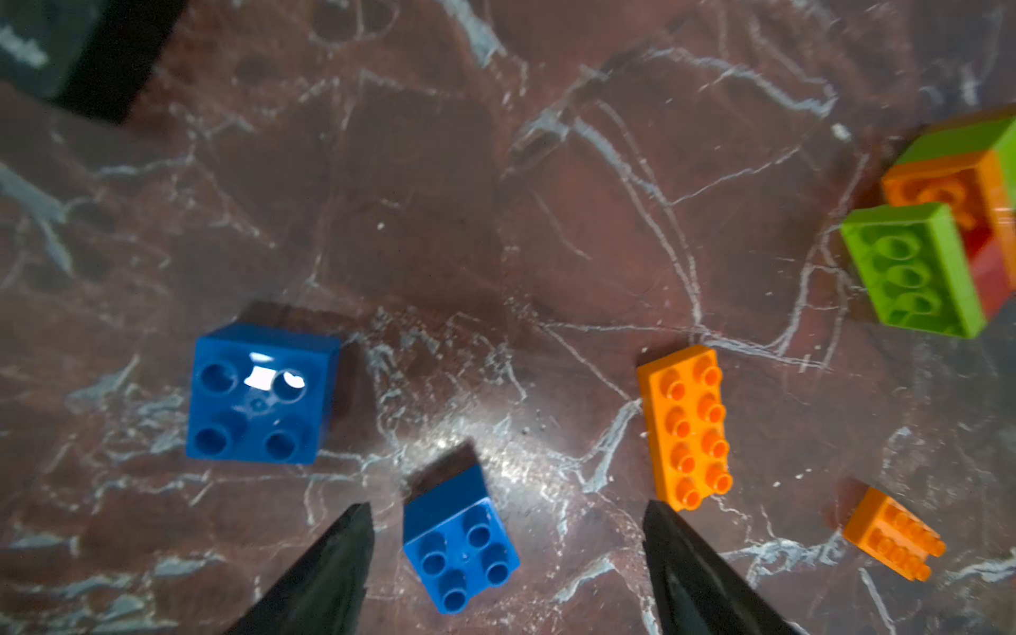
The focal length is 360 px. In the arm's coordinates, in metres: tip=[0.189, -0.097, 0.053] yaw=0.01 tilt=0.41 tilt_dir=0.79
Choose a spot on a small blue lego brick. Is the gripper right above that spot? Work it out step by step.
Small blue lego brick: at (460, 550)
Where the gripper would land: (472, 437)
Offset right in the picture ~ -0.009 m
Offset up in the picture ~ -0.028 m
Picture right, in the arm's axes = (cos(yaw), sin(yaw)) = (cos(0.01), sin(0.01)) = (1.000, 0.010)
Picture up, in the arm's axes = (-sin(yaw), cos(yaw)) = (-0.010, 1.000)
Move = offset right * picture right + offset up * picture up = -0.009 * (1.000, 0.010) + (-0.028) * (-0.010, 1.000) = (-0.009, -0.028) m
Goal = tip + move = (0.189, -0.097) + (-0.009, -0.028) = (0.180, -0.125) m
Length of the move = sqrt((-0.009)**2 + (-0.028)**2) = 0.029 m
Lined up (within 0.02 m)? 0.029 >= 0.02, so no
